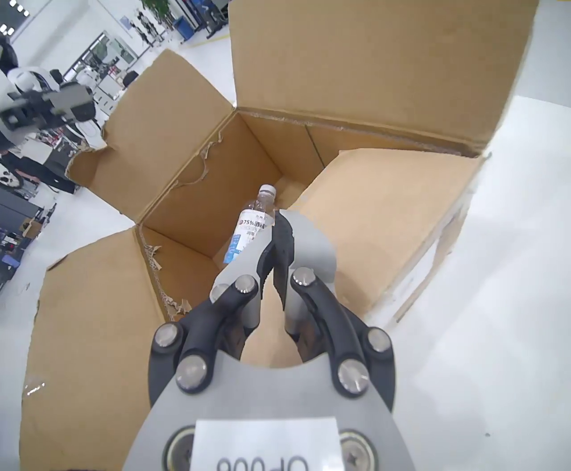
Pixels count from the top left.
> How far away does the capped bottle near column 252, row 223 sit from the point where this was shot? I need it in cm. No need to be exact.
33 cm.
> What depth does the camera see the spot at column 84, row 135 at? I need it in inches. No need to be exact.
66 in.
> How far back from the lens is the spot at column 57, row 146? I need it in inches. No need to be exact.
138 in.
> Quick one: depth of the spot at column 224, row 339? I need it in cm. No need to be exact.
7 cm.
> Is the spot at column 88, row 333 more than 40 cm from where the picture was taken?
Nope.
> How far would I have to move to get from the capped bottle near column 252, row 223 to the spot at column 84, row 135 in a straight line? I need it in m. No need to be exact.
2.20 m.
